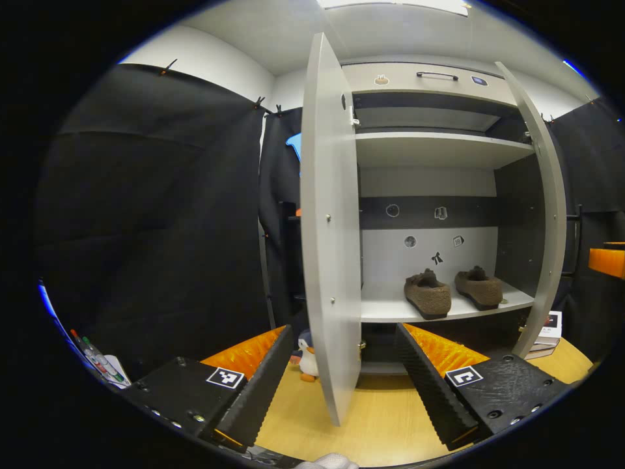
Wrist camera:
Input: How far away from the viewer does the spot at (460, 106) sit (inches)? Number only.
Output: 14.7
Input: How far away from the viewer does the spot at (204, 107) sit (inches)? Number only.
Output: 30.1
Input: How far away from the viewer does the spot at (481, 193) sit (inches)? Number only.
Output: 21.4
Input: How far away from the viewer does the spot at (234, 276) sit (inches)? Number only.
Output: 43.6
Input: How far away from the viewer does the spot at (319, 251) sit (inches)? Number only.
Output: 7.6
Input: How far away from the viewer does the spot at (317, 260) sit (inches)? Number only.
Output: 7.5
